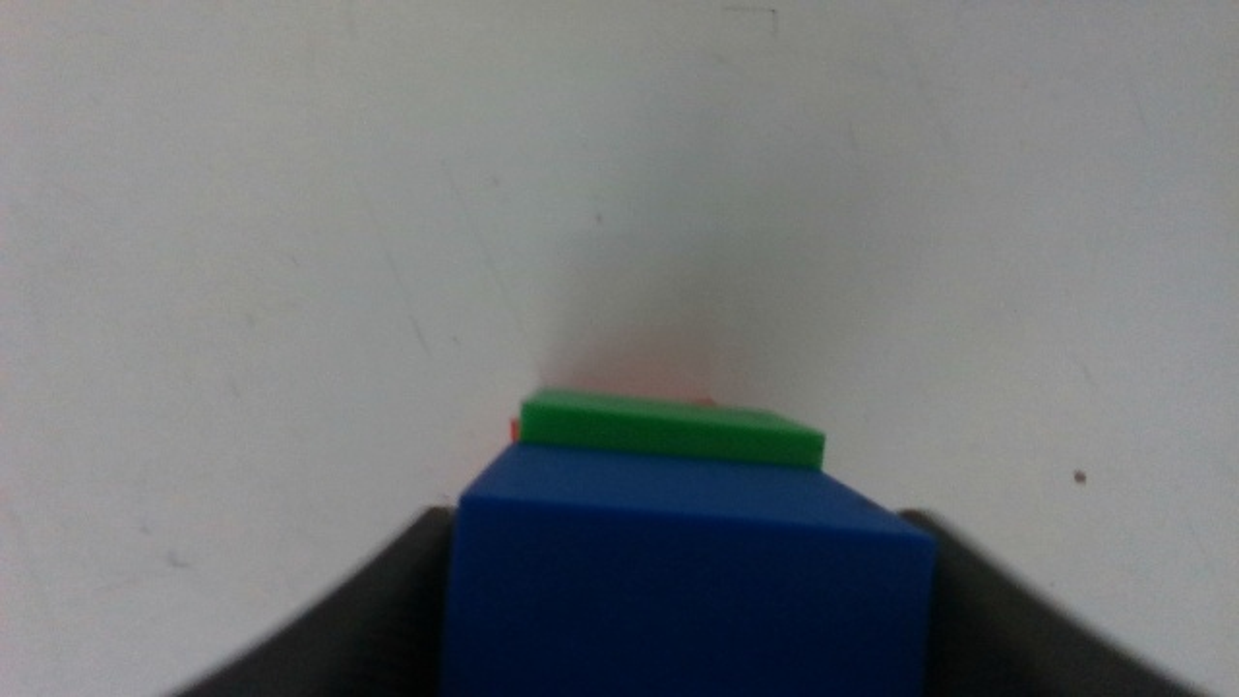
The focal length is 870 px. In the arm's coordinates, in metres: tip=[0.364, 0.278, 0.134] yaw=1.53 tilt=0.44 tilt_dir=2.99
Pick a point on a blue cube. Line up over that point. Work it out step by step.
Blue cube: at (664, 574)
Going straight down, the gripper lands at: (658, 585)
Error right in the image ≈ 0.001 m
Error up in the image ≈ 0.001 m
Image right, in the arm's axes = (cos(yaw), sin(yaw)) = (cos(1.53), sin(1.53)) = (0.041, 0.999)
Image up, in the arm's axes = (-sin(yaw), cos(yaw)) = (-0.999, 0.041)
Move = error right × image right + error up × image up = 0.001 × (0.041, 0.999) + 0.001 × (-0.999, 0.041) = (-0.001, 0.001) m
Target = tip + move = (0.364, 0.278) + (-0.001, 0.001) = (0.363, 0.279) m
Length of the move = √((-0.001)² + 0.001²) = 0.001 m
Lined up before moving (within 0.02 m)? 0.001 < 0.02, so yes
